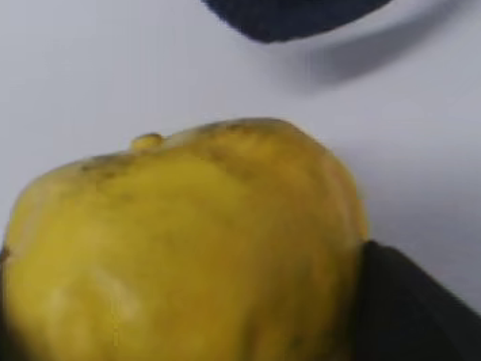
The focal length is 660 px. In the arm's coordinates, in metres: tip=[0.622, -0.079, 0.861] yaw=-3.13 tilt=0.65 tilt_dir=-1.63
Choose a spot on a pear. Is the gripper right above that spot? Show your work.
Pear: pixel (176, 288)
Going straight down, the gripper lands at: (179, 292)
Offset right in the picture ≈ -0.003 m
Offset up in the picture ≈ 0.000 m
Picture right, in the arm's axes = (cos(yaw), sin(yaw)) = (cos(-3.13), sin(-3.13)) = (-1.000, -0.012)
Picture up, in the arm's axes = (-sin(yaw), cos(yaw)) = (0.012, -1.000)
Move = offset right × picture right + offset up × picture up = -0.003 × (-1.000, -0.012) + 0.000 × (0.012, -1.000) = (0.003, 0.000) m
New position = tip + move = (0.622, -0.079) + (0.003, 0.000) = (0.625, -0.079) m
Distance to move = √(0.003² + 0.000²) = 0.003 m
Lined up (within 0.02 m)? 0.003 < 0.02, so yes
